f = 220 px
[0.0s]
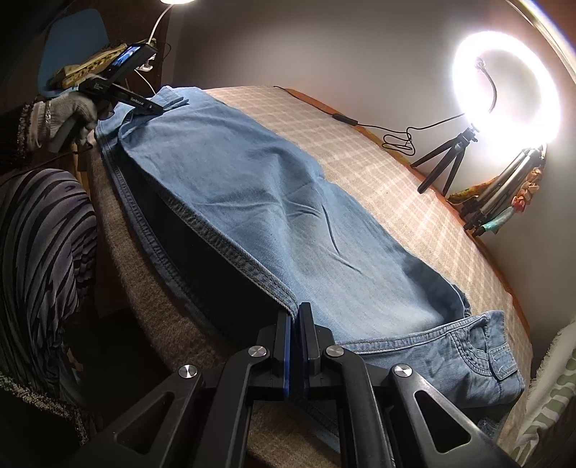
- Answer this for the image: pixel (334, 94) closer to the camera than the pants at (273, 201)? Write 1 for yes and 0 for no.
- 0
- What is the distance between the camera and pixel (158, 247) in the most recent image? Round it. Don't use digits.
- seventeen centimetres
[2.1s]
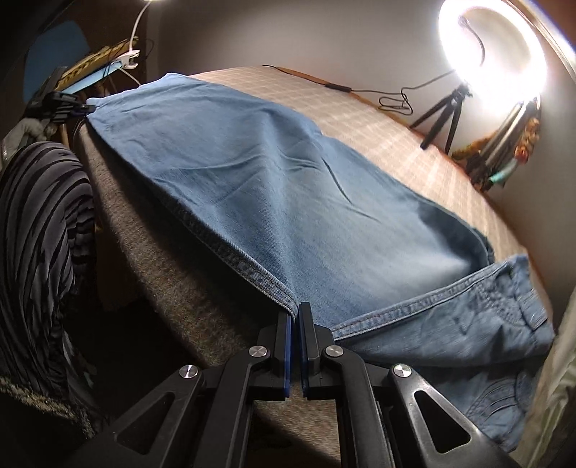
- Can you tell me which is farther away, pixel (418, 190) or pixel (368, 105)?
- pixel (368, 105)
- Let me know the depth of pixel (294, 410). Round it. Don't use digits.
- eleven centimetres
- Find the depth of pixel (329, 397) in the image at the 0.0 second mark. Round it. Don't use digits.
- six centimetres
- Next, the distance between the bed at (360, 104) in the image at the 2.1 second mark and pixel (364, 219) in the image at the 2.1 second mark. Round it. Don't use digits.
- forty centimetres
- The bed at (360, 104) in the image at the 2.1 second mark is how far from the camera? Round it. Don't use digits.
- forty-two centimetres
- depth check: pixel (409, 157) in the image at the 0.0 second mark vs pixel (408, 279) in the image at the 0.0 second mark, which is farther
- pixel (409, 157) in the image at the 0.0 second mark
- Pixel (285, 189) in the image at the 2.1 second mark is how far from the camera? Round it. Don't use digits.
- eighteen centimetres
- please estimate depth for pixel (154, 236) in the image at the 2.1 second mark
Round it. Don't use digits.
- fourteen centimetres
